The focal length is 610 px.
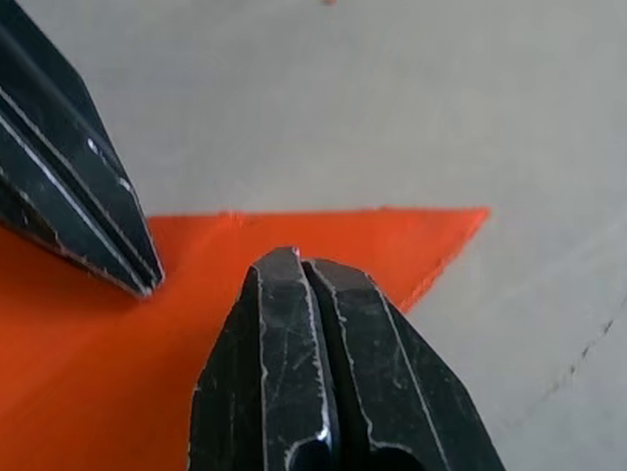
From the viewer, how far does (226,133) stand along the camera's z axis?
144mm

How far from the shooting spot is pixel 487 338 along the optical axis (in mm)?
118

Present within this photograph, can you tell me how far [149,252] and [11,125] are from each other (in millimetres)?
34

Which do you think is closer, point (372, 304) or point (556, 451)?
point (372, 304)

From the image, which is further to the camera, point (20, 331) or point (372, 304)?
point (20, 331)

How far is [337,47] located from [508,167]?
55 millimetres

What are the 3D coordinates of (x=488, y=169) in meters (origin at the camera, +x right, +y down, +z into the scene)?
(0.039, -0.015, 0.138)

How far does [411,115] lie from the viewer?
0.482 ft

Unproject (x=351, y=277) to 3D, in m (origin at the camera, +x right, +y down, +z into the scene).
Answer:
(0.005, 0.006, 0.083)

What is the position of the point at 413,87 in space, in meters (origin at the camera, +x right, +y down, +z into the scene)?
(0.025, -0.037, 0.152)

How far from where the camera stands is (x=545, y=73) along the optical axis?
15.5 centimetres

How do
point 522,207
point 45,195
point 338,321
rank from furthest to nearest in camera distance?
point 522,207, point 45,195, point 338,321

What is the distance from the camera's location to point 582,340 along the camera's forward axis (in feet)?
0.390

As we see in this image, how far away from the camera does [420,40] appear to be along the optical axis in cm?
16.1

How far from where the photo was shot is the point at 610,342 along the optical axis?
119 millimetres

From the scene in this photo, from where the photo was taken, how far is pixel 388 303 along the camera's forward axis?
7.8 centimetres

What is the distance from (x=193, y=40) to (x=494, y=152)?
84 millimetres

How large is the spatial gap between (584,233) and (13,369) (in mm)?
118

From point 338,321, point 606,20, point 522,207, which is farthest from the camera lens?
point 606,20

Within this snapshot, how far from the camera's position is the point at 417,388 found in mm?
66

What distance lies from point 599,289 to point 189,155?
0.302ft

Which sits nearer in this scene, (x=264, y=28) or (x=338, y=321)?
(x=338, y=321)

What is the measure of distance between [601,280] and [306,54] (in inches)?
3.45
